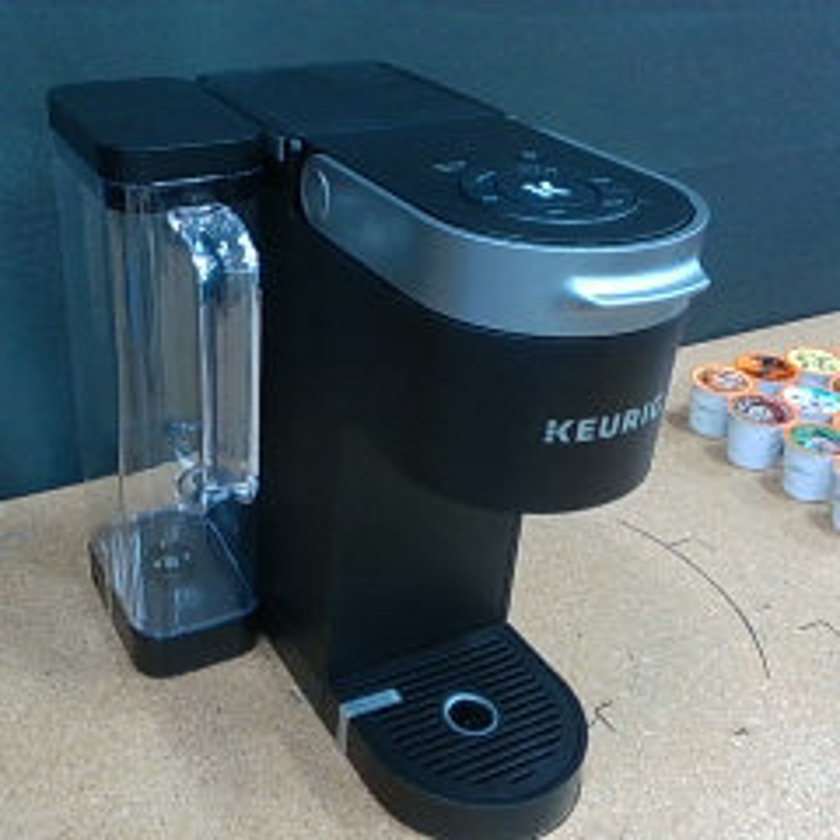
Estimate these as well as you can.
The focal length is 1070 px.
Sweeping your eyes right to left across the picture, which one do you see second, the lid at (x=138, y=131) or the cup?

the lid

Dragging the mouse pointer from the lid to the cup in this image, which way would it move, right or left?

right

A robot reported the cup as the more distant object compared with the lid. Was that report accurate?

yes

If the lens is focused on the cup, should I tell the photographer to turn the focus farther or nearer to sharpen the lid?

nearer

